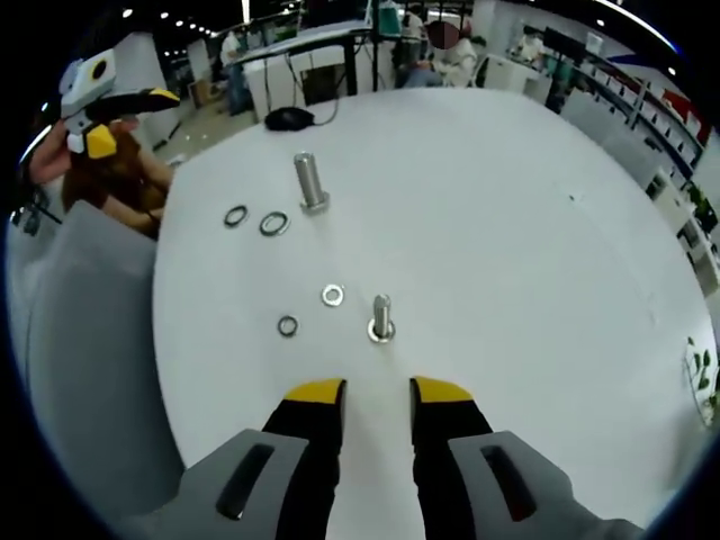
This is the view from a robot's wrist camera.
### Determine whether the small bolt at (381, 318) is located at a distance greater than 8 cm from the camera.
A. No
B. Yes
B

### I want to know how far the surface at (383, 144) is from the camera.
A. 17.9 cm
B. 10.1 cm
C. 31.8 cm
C

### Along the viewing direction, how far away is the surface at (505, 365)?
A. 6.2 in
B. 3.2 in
A

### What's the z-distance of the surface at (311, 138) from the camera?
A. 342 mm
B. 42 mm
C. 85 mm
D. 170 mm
A

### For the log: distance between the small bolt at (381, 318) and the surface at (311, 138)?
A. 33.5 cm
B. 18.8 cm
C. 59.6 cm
A

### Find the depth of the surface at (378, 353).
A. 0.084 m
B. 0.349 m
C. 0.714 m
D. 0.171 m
D

